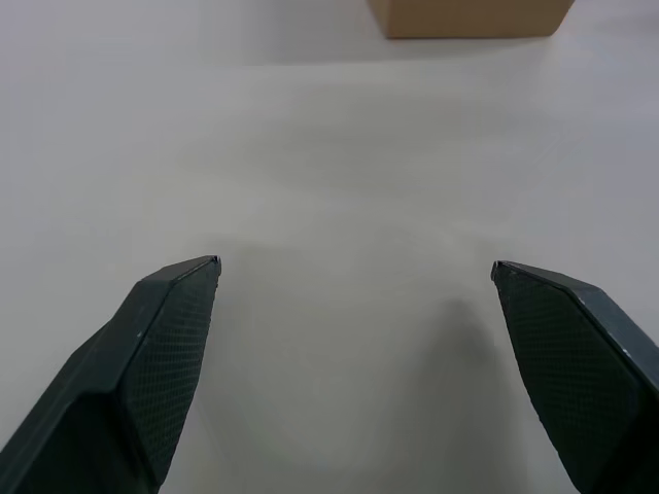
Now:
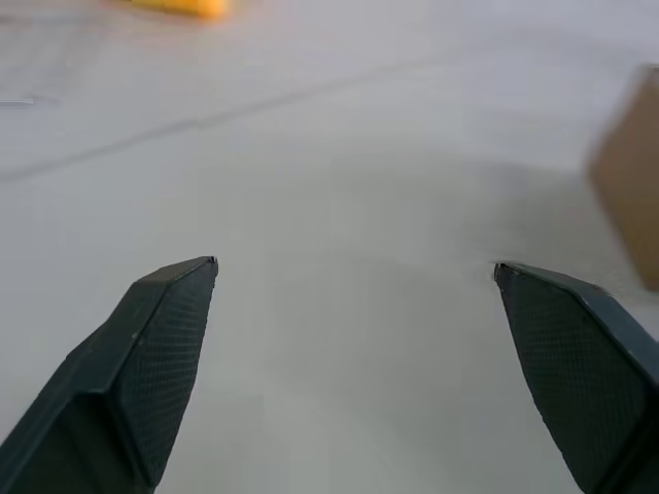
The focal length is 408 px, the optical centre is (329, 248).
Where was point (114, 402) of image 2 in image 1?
on the gripper
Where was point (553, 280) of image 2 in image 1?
on the gripper
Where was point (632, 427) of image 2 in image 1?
on the gripper
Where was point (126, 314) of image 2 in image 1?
on the gripper
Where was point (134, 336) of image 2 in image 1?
on the gripper
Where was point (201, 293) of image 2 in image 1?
on the gripper
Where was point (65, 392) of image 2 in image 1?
on the gripper
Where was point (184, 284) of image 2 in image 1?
on the gripper
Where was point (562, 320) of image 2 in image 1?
on the gripper
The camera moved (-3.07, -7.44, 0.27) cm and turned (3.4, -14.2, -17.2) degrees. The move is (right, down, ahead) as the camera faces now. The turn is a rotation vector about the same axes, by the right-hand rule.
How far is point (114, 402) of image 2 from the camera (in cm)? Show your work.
In image 1: it moves with the camera, so can't triangulate
Depth by eye ≈ 5.6 cm
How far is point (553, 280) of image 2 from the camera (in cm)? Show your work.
In image 1: it moves with the camera, so can't triangulate
Depth by eye ≈ 7.8 cm
